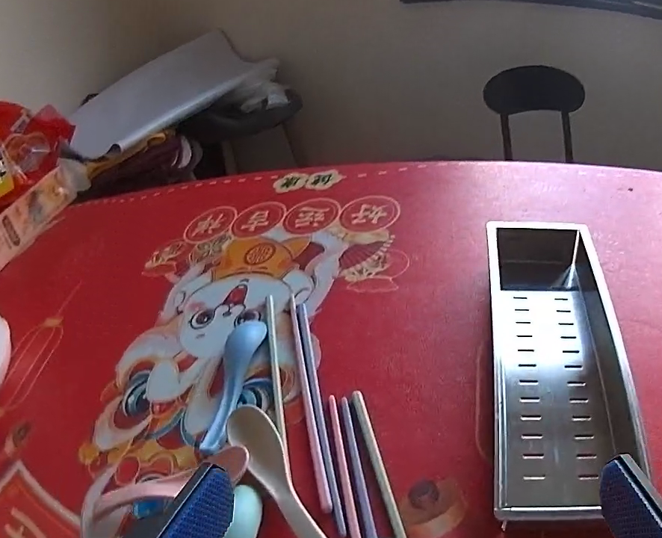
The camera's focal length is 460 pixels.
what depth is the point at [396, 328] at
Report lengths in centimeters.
39.0 centimeters
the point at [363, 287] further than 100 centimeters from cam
Nope
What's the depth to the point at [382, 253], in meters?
0.479 meters
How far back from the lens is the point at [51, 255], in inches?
26.9 inches
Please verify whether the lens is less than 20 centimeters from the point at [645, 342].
Nope
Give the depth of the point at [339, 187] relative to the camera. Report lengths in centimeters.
62.3 centimeters
